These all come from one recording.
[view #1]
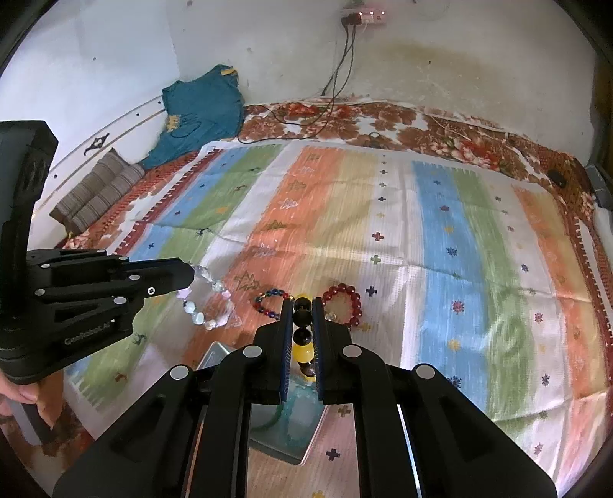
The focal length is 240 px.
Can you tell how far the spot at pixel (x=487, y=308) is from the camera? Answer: 28.0 centimeters
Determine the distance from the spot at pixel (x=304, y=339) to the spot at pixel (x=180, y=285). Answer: 9.0 centimeters
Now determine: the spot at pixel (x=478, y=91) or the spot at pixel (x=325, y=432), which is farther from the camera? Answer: the spot at pixel (x=478, y=91)
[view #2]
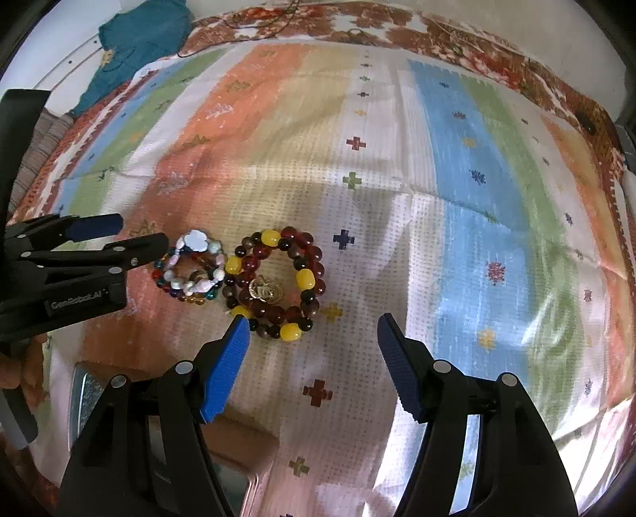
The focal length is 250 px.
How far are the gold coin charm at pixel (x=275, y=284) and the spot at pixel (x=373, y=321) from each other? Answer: 7.5 centimeters
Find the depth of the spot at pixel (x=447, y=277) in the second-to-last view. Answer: 32.3 centimeters
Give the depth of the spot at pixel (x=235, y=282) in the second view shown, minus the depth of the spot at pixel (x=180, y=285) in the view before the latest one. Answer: 4.1 centimeters
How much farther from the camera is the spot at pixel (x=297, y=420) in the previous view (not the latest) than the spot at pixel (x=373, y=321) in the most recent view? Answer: 5.7 centimeters
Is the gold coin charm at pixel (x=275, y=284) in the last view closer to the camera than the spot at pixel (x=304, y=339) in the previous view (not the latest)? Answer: nope
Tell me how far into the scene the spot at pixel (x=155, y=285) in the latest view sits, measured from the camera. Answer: 18.3 centimeters
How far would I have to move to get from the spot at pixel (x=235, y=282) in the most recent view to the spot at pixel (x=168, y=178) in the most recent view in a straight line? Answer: 15.7 centimeters
